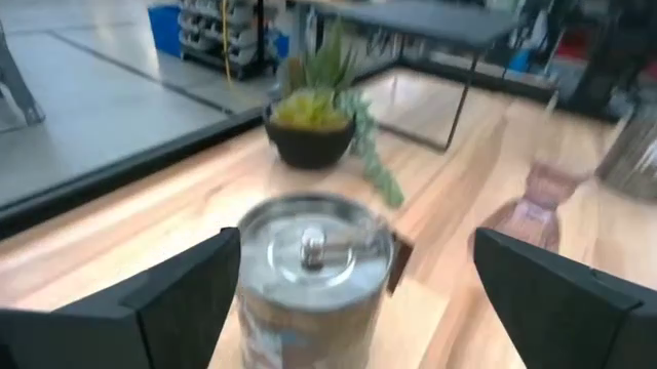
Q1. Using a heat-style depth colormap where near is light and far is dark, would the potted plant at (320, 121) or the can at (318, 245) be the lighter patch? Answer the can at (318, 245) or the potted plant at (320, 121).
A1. The can

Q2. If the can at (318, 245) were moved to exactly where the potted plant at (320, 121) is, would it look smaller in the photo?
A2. Yes

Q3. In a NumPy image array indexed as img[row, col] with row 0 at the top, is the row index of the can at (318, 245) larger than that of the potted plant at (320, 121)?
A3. Yes

